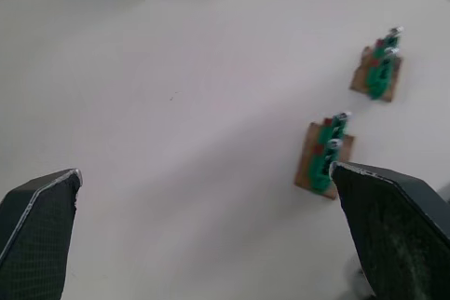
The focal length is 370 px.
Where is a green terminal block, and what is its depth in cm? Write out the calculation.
Location: (326, 152)
Opposite edges: (315, 190), (337, 114)
Apparent size = sqrt((337 - 315)^2 + (190 - 114)^2) = 79 px
Real size: about 4.7 cm
Depth = focal length * real size / apparent size = 370 * 4.7 / 79 = 22.0 cm
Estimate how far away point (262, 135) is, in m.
0.226
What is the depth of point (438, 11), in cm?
25.7
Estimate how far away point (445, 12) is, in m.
0.256
